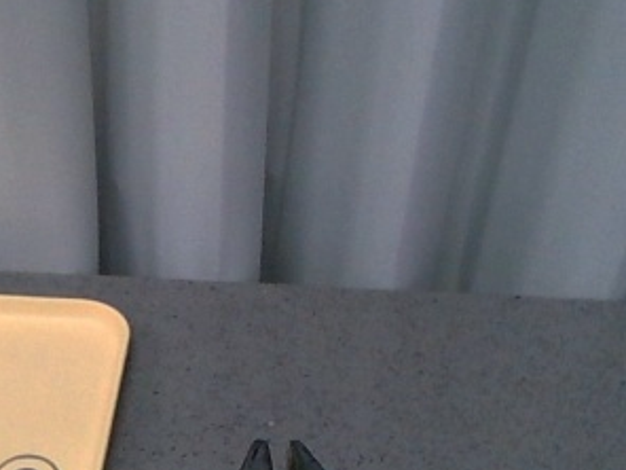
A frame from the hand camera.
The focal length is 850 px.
### Give me the range from the camera to the spot at pixel (138, 303). (in inches) Reply in plain English.
20.8 inches from the camera.

### Which is the more distant of the spot at pixel (221, 422) and the spot at pixel (208, 202)? Reply in plain English.
I'd go with the spot at pixel (208, 202).

### Please compute the straight-line distance between the spot at pixel (221, 422) and the spot at pixel (544, 125). (in inches) Reply in plain English.
Close to 11.0 inches.

### Give me the depth of the spot at pixel (574, 197). (in inches) Reply in plain English.
Around 22.3 inches.

